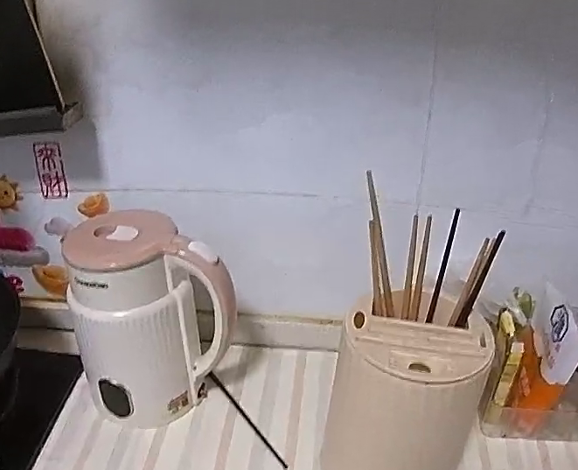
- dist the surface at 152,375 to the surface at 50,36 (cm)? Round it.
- approx 39 centimetres
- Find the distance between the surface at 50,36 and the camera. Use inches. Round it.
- 21 inches, roughly.
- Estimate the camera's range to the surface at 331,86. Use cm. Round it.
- Roughly 54 centimetres from the viewpoint.
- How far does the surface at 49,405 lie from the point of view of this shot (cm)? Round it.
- The camera is 58 centimetres from the surface at 49,405.
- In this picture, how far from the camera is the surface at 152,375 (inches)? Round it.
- Depth: 21 inches.
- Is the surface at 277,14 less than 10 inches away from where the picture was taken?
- No.
